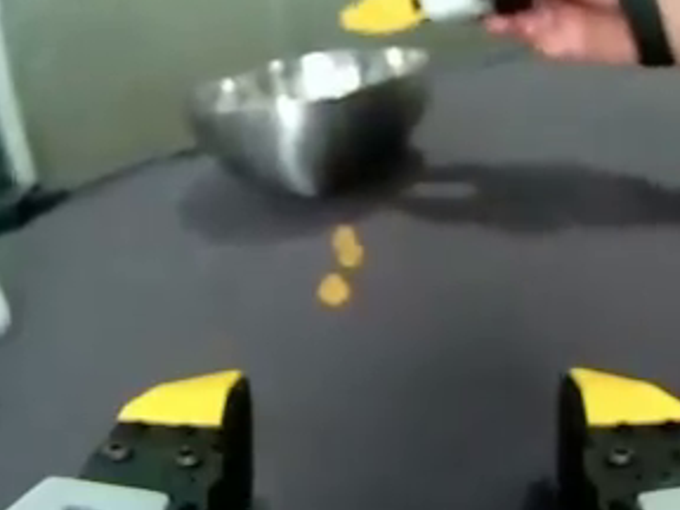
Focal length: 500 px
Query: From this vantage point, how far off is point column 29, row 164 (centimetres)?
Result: Maybe 59.9cm.
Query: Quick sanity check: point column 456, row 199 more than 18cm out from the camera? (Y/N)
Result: Y
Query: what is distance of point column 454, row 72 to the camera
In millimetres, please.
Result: Approximately 693mm.
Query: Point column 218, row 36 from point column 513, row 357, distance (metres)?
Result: Looks like 0.630m.
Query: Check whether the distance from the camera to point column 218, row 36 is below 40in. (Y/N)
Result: Y
